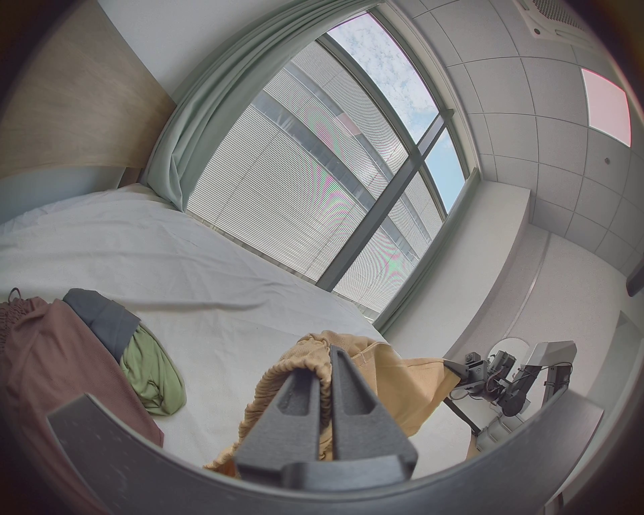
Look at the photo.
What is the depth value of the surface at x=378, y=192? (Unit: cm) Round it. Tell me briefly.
The surface at x=378, y=192 is at a depth of 157cm.
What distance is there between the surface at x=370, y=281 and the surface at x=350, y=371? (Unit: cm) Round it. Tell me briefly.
Going straight from the surface at x=370, y=281 to the surface at x=350, y=371 covers 183cm.
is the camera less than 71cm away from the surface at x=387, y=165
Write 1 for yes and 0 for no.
0
